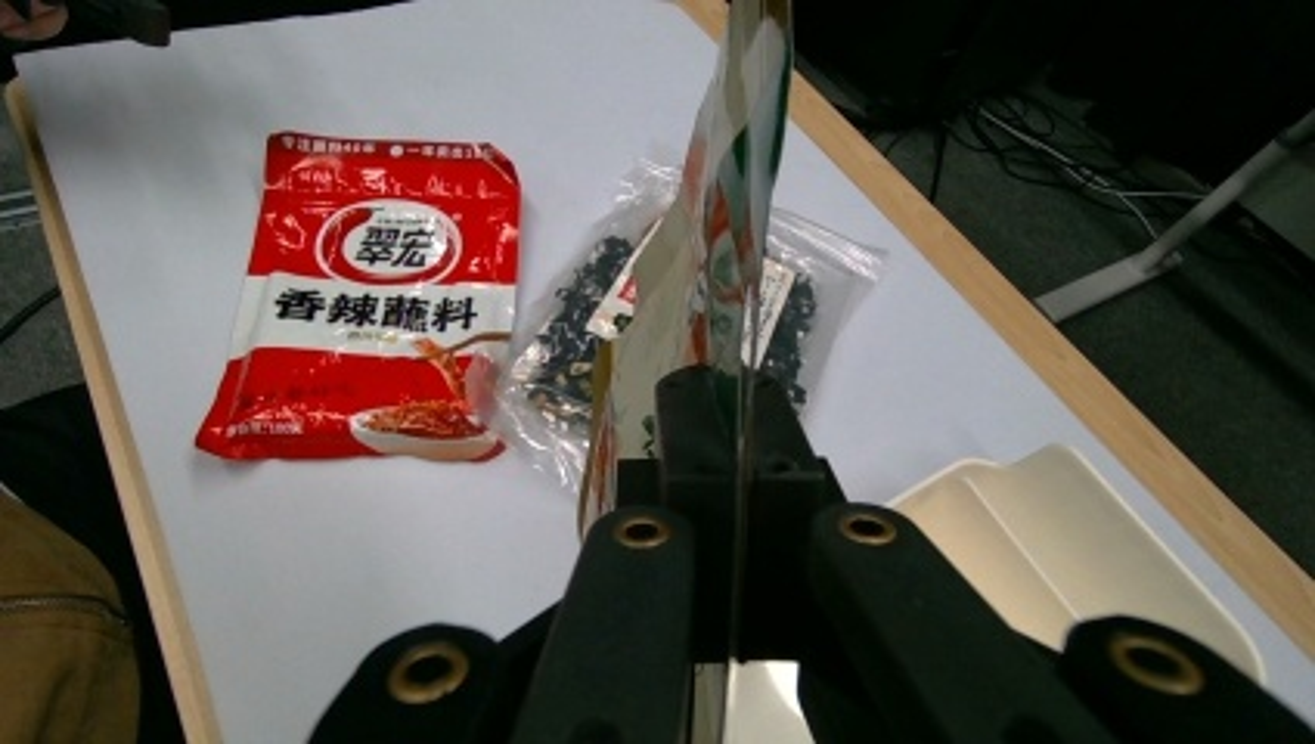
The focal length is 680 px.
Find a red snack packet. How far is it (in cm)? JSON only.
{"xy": [370, 330], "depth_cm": 38.0}
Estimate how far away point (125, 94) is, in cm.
45.3
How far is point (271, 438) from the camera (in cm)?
33.6
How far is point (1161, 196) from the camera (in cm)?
176.6
